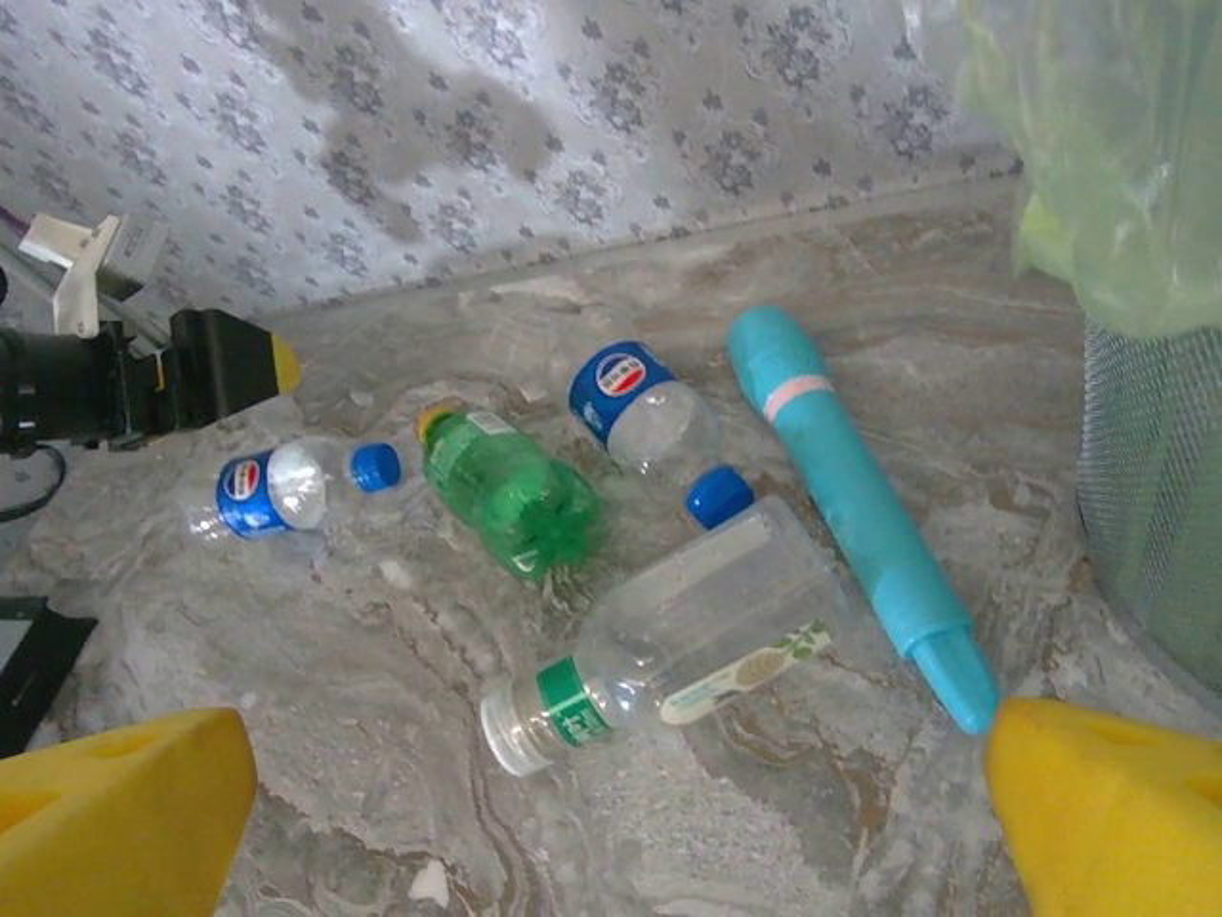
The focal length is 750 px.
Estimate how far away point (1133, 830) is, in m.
0.069
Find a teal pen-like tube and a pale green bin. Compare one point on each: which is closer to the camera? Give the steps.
Teal pen-like tube: at (860, 507), depth ≈ 32.8 cm
Pale green bin: at (1129, 230), depth ≈ 11.1 cm
Depths: 11.1 < 32.8
Closer: pale green bin
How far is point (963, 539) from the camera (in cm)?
33.5
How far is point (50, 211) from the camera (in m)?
0.678
